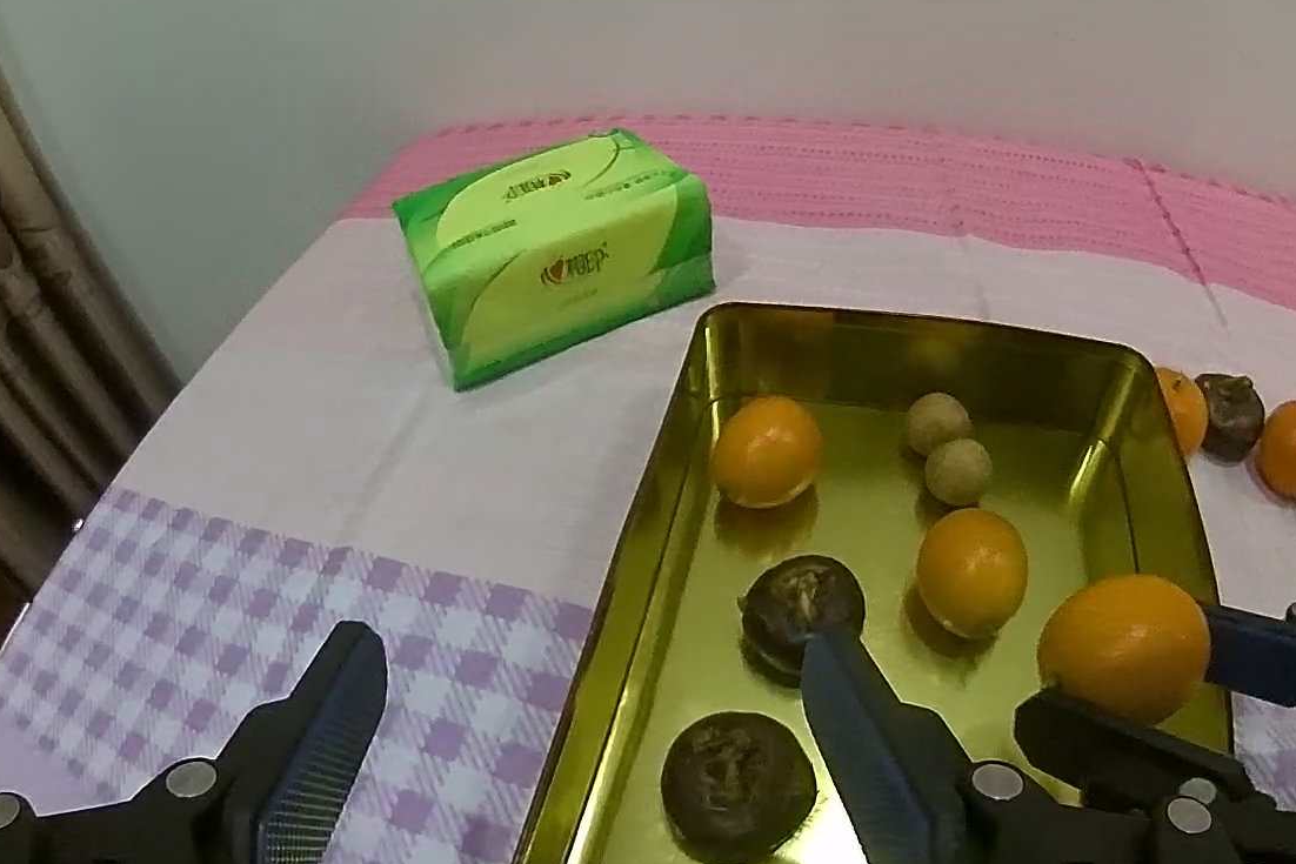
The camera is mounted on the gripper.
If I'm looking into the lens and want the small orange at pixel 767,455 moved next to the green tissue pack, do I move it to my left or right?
right
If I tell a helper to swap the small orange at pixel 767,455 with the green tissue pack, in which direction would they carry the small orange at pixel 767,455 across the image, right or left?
left
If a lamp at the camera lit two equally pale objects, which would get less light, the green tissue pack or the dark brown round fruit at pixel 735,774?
the green tissue pack
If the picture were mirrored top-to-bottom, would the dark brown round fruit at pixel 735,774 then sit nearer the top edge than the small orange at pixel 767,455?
yes
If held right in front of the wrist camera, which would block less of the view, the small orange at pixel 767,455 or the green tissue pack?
the small orange
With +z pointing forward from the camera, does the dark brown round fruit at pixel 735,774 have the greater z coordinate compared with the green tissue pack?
no
